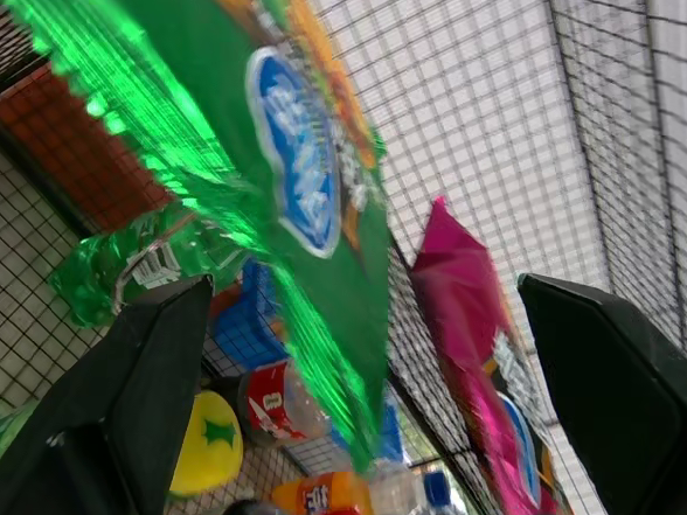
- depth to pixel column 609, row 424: 76 millimeters
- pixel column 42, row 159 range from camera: 325 millimeters
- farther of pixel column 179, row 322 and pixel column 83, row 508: pixel column 179, row 322
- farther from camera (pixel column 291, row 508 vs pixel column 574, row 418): pixel column 291, row 508
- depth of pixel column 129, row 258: 280 millimeters
